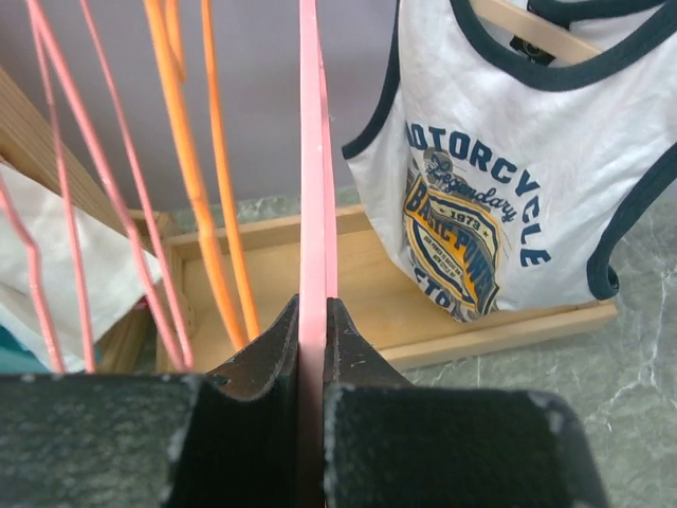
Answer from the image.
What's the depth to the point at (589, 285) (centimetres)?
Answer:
around 37.2 centimetres
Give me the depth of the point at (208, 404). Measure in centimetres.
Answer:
around 3.7 centimetres
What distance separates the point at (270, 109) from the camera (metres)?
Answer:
around 0.566 metres
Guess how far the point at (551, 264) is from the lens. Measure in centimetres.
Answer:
around 35.1 centimetres
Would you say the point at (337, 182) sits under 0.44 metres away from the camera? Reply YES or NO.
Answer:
NO
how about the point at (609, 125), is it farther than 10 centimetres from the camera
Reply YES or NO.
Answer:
YES
